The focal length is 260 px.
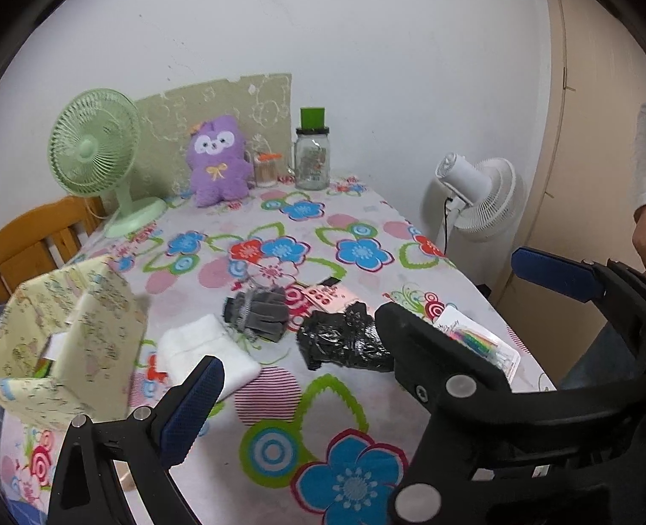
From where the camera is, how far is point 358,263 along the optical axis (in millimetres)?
343

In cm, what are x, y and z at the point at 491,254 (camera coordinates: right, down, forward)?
(84.5, -5.5, 111.7)

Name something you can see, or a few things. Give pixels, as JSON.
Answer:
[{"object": "box", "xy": [73, 327]}]

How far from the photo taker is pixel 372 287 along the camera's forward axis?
0.997ft

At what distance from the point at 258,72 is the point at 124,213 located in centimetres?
44.9

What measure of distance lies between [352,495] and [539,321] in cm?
126.2

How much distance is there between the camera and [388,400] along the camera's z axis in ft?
0.618

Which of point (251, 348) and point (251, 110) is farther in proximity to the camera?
point (251, 110)

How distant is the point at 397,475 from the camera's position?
0.442 feet

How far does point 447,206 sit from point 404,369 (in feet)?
2.408

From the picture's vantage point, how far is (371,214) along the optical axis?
1.537 ft

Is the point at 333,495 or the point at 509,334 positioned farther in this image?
the point at 509,334

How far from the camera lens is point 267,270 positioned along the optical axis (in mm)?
330

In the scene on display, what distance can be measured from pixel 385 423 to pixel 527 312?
125.2 centimetres

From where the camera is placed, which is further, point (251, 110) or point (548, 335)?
point (548, 335)

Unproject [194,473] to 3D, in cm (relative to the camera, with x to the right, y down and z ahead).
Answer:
(-9.9, 15.4, 12.9)

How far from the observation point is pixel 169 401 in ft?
0.227

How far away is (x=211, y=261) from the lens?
347 mm
